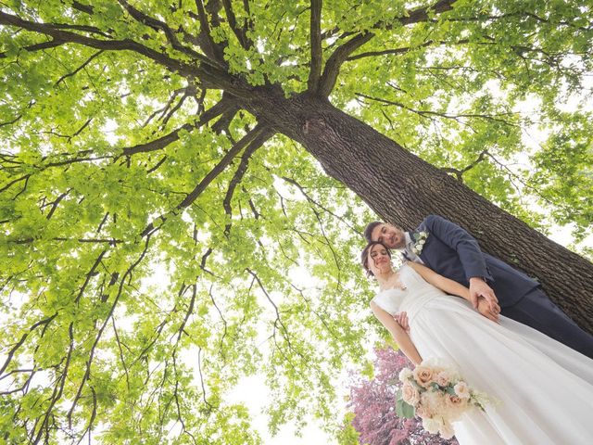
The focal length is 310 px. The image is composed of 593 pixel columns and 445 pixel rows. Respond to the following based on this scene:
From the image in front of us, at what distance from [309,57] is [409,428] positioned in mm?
11579

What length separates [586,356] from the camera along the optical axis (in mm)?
1553

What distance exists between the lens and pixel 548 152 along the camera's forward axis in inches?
169

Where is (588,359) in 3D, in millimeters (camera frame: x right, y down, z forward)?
(1439, 673, 1509)

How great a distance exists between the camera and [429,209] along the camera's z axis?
2.45m

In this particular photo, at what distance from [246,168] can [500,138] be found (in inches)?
155

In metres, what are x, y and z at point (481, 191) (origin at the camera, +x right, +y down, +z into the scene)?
(2.89, -0.48, 4.79)

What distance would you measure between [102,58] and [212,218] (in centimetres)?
290

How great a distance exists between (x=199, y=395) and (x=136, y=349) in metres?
1.30

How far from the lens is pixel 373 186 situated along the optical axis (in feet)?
8.99

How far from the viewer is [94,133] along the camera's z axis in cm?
509

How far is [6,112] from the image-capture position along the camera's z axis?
3305 millimetres

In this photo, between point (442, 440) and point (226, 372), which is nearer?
point (226, 372)

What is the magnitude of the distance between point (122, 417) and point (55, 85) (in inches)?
174

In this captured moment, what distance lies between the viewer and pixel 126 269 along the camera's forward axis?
14.3 ft

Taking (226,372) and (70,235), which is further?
(226,372)

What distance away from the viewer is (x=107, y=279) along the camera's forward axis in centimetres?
465

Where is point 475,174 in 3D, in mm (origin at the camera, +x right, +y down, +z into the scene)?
(2805, -747, 4797)

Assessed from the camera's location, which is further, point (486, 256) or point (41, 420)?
point (41, 420)

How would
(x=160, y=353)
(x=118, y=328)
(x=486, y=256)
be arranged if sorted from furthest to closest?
(x=118, y=328) > (x=160, y=353) > (x=486, y=256)

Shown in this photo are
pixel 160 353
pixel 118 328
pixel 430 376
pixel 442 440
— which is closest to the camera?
pixel 430 376

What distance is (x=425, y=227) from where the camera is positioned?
2.25m

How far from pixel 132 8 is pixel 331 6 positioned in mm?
2210
